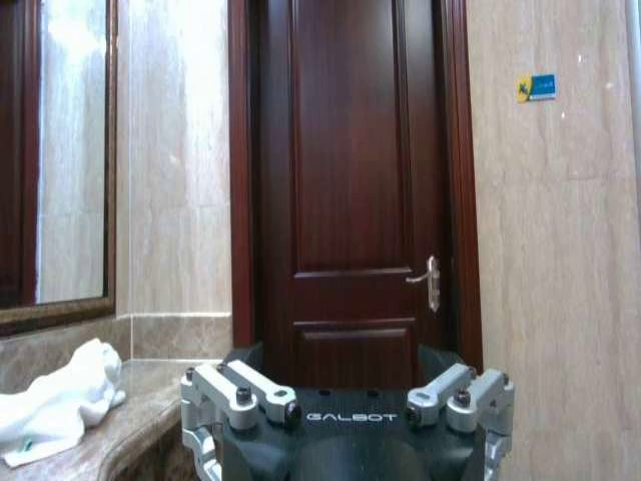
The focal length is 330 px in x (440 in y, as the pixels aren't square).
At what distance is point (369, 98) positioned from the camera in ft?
4.027

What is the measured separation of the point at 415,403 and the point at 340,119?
1.181 meters

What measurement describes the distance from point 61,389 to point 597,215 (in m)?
1.482

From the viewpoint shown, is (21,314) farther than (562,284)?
No

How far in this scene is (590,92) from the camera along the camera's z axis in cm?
107.2

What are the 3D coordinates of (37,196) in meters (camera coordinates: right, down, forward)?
(-1.065, -0.127, 1.196)

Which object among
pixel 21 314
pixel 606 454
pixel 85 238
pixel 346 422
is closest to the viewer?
pixel 346 422

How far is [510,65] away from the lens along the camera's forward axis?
3.610 feet

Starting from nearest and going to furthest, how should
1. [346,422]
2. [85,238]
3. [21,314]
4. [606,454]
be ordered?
[346,422]
[21,314]
[606,454]
[85,238]

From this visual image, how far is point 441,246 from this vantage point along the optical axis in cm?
117.2

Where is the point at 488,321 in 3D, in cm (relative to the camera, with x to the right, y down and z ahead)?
(53.4, 19.2, 105.8)

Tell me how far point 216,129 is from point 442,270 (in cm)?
90.0

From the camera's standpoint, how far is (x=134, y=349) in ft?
3.696

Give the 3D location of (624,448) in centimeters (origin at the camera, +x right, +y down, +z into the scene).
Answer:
(92.9, 47.9, 100.5)

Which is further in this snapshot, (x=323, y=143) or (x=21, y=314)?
(x=323, y=143)

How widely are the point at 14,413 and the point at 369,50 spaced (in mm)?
1249

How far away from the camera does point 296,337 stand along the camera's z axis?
1.206 metres

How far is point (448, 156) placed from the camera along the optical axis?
1126 millimetres

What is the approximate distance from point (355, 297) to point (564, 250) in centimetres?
69.7

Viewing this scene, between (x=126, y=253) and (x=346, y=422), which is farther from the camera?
(x=126, y=253)

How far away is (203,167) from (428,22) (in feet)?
3.032

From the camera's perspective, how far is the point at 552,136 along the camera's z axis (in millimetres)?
1073

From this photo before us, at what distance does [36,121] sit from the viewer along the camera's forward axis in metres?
1.215
